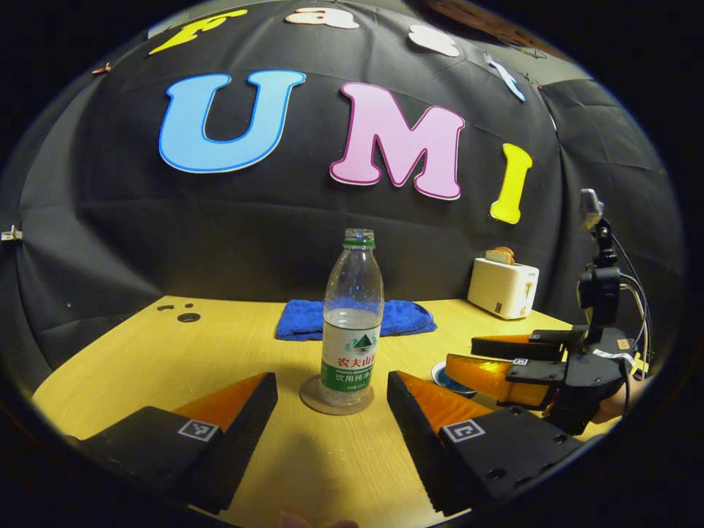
<question>is the bottle less than 3.7 in across</question>
<answer>yes</answer>
<question>If the robot picked up the round brown coaster @ <312, 400>, which way would it have to carry it in the image to reach the blue towel @ <406, 317>, down or up?</question>
<answer>up</answer>
<question>Which way does the round brown coaster @ <312, 400> need to move relative to the camera to reach the blue towel @ <406, 317>, farther or closer?</question>
<answer>farther</answer>
